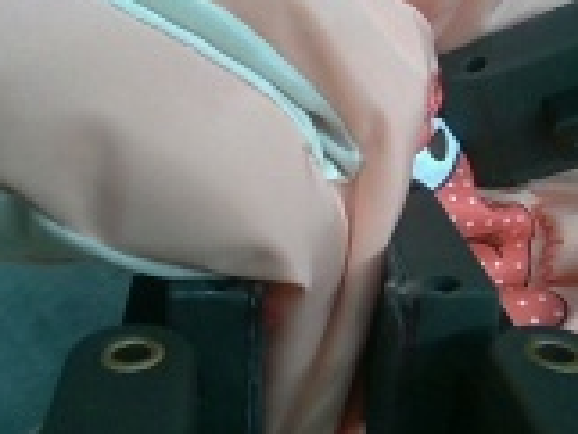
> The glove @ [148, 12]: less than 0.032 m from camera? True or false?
False.
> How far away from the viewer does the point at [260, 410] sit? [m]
0.085 m.
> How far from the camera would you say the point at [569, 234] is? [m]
0.102 m.
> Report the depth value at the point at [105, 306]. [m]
0.243 m.
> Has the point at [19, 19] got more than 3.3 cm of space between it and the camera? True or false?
True.
